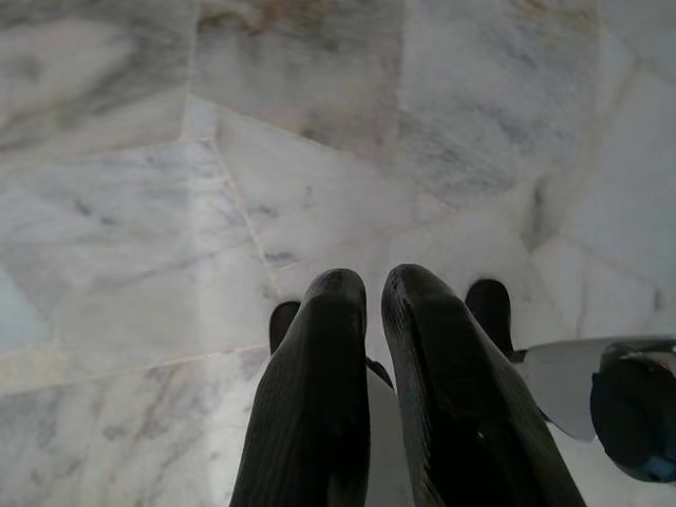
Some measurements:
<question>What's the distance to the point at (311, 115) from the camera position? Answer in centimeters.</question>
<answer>64.4 centimeters.</answer>
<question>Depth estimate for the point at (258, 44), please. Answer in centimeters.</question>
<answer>63.5 centimeters.</answer>
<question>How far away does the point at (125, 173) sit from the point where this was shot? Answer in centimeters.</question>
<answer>62.1 centimeters.</answer>
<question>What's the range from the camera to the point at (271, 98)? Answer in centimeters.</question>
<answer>63.8 centimeters.</answer>
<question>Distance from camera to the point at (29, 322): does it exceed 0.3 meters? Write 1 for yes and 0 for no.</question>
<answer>1</answer>
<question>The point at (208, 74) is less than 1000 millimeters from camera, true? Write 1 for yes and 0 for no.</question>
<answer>1</answer>
